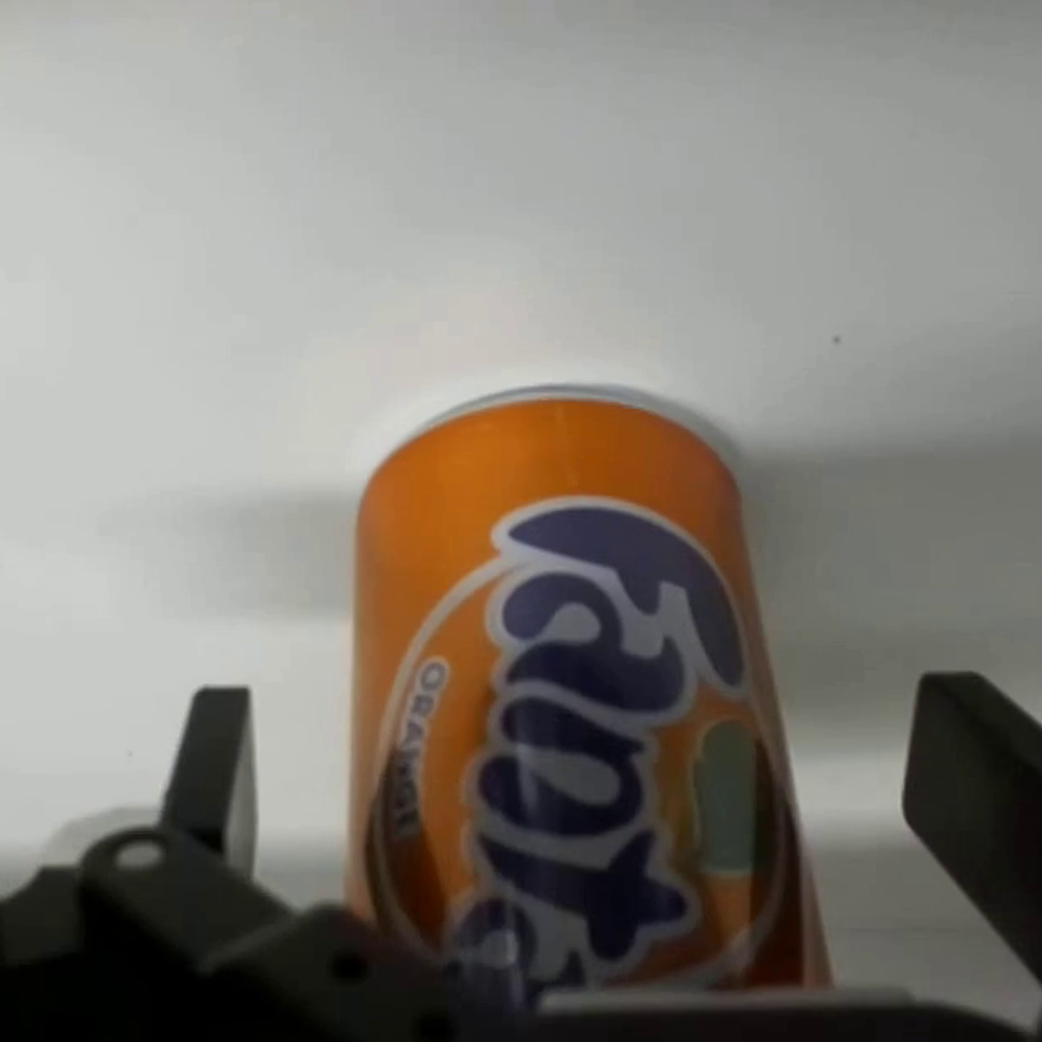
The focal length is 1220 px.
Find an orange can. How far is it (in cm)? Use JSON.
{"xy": [575, 831], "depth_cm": 12.8}
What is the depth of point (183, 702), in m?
0.24
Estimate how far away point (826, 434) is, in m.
0.17
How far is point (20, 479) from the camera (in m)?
0.19
